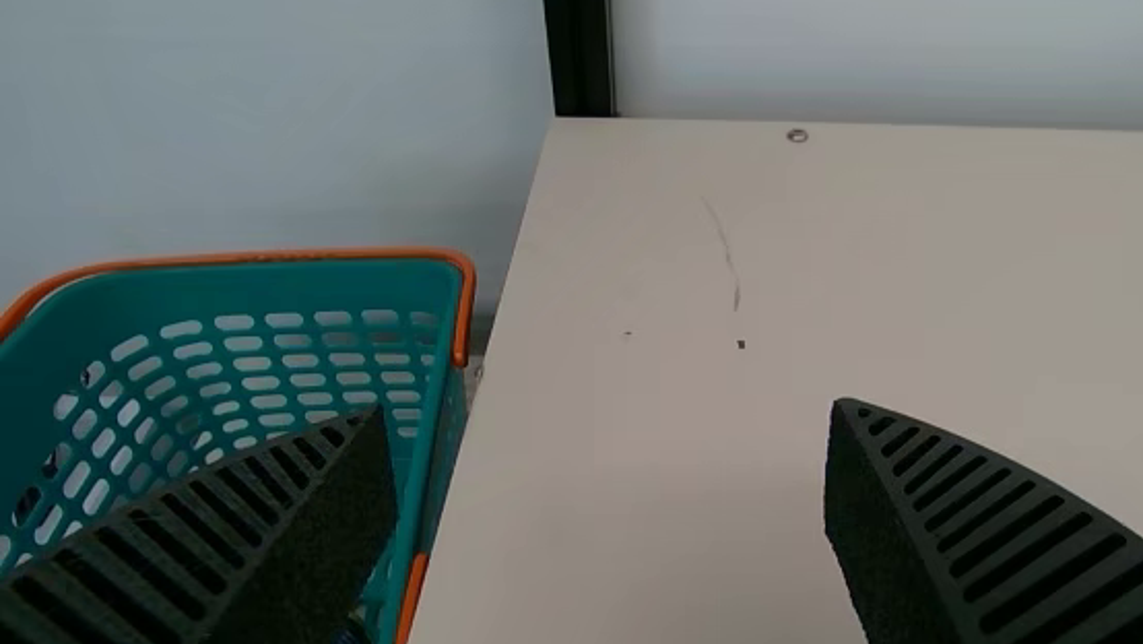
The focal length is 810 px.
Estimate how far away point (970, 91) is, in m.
0.57
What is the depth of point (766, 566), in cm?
32.3
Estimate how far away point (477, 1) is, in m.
0.55
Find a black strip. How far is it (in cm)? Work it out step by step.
Position in the image: (574, 75)
Opposite edges: (548, 26), (609, 22)
Apparent size = sqrt((609 - 548)**2 + (26 - 22)**2) = 61 px
Actual size ~ 4.0 cm
Depth = focal length * actual size / apparent size = 810 * 4.0 / 61 = 53.1 cm
